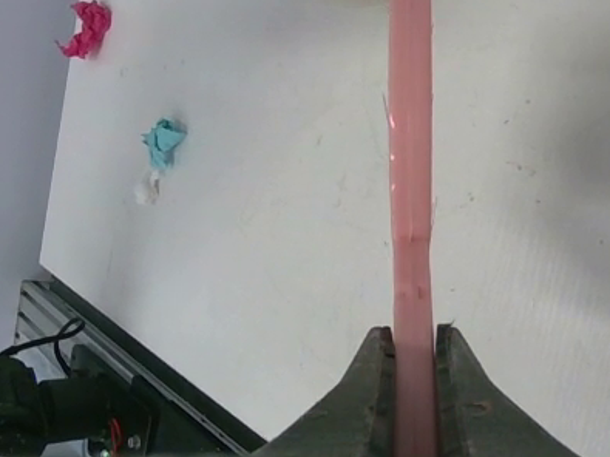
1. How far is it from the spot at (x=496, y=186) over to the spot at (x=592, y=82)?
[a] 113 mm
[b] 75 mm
[b]
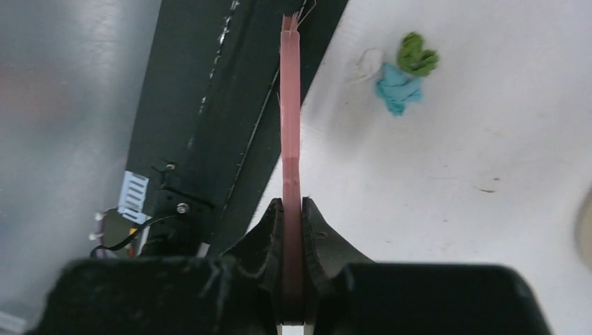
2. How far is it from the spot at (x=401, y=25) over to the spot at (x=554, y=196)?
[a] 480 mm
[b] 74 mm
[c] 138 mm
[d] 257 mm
[d]
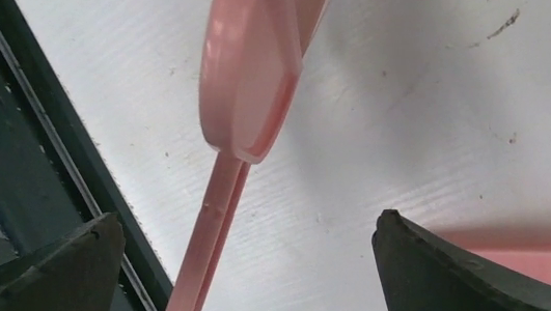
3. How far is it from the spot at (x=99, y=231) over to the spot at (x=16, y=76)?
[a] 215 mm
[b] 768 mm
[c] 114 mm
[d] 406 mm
[a]
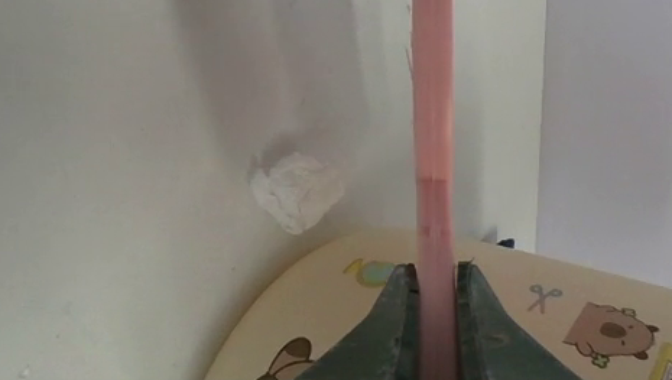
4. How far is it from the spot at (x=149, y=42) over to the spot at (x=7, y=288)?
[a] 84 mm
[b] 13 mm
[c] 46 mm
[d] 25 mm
[a]
